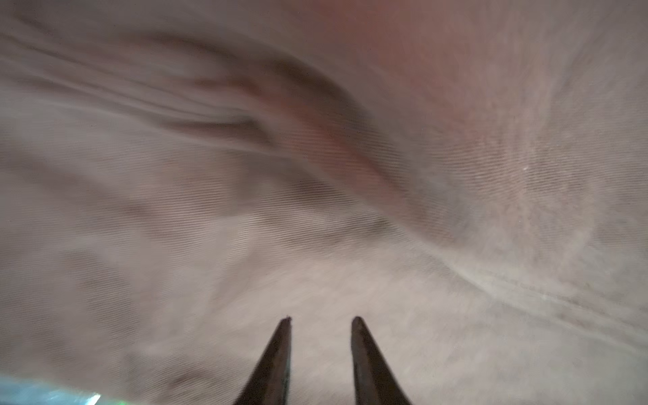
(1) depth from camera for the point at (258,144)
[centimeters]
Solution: About 11.6 centimeters from the camera.
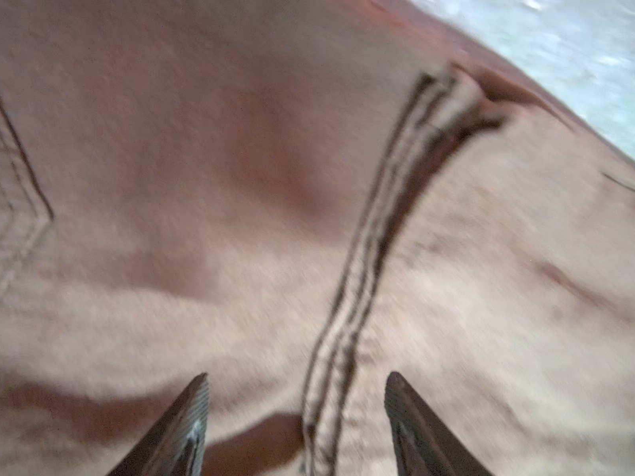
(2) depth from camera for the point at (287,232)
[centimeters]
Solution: About 12.8 centimeters from the camera.
